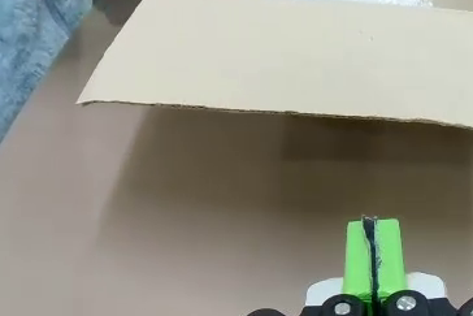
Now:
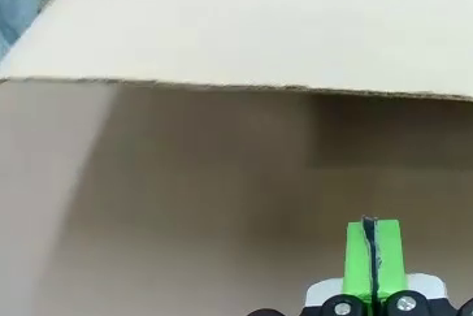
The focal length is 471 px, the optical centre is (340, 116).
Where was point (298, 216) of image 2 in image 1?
[298, 201]
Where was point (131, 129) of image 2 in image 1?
[165, 132]
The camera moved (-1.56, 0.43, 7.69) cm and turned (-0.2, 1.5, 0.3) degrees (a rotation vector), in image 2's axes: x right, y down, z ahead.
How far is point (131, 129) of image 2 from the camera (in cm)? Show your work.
In image 1: (165, 132)
Lens distortion: too large to triangulate
Depth ~ 30.1 cm
